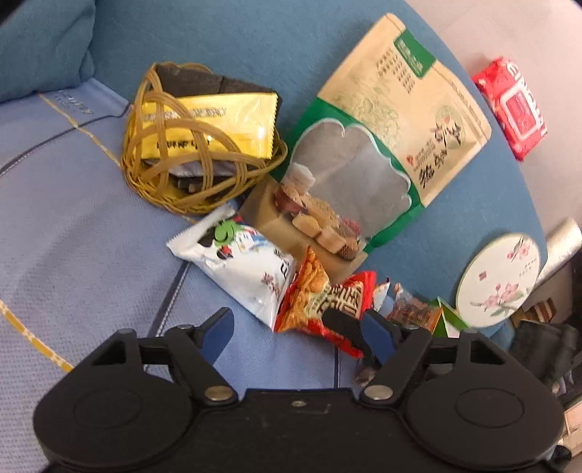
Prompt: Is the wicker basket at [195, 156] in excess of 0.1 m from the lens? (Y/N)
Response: Y

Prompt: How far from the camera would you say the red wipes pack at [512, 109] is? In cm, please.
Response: 27.8

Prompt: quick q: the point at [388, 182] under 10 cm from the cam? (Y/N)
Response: N

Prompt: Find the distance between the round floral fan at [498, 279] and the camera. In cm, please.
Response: 37.5

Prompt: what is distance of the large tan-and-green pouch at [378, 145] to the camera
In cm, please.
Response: 22.2

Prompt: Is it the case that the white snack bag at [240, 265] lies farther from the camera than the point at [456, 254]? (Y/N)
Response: N

